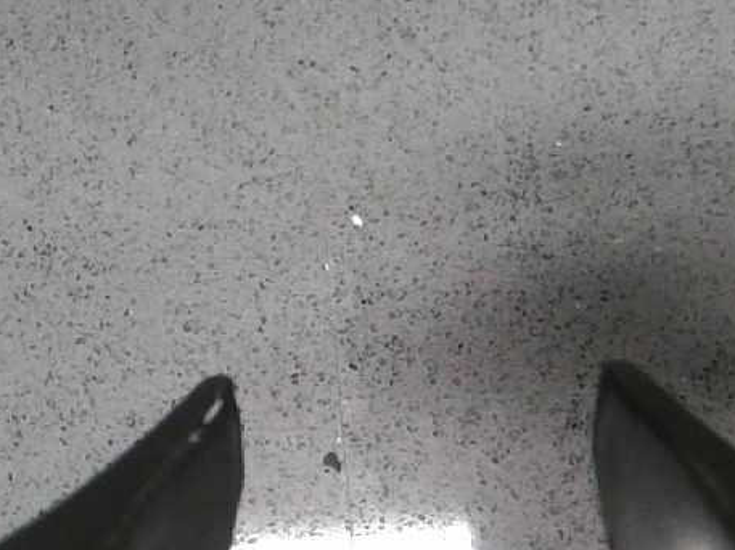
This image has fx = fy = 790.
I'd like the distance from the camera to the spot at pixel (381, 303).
30.1 cm
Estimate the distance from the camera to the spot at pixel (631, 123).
29.5 cm
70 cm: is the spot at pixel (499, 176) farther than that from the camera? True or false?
false
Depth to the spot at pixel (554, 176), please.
29.7 cm
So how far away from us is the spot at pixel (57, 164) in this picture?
33.0 cm
